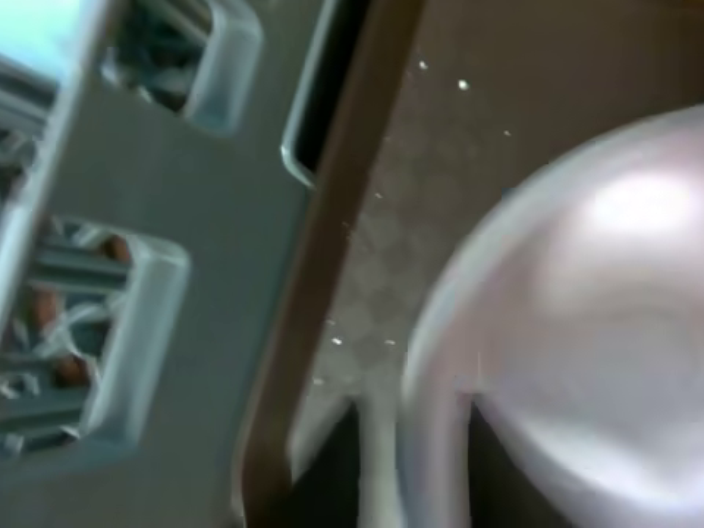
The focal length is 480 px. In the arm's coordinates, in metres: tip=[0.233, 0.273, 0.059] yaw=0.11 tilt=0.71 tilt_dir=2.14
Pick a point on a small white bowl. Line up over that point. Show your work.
Small white bowl: pixel (643, 294)
Spot straight below the gripper: (476, 406)
Offset right in the image ≈ 0.049 m
Offset up in the image ≈ 0.030 m
Image right, in the arm's axes = (cos(yaw), sin(yaw)) = (cos(0.11), sin(0.11)) = (0.994, 0.110)
Image up, in the arm's axes = (-sin(yaw), cos(yaw)) = (-0.110, 0.994)
Move = offset right × image right + offset up × image up = 0.049 × (0.994, 0.110) + 0.030 × (-0.110, 0.994) = (0.045, 0.035) m
New position = tip + move = (0.233, 0.273) + (0.045, 0.035) = (0.278, 0.308) m
Distance to move = √(0.045² + 0.035²) = 0.057 m
Lined up already (within 0.02 m)? 0.057 ≥ 0.02, so no
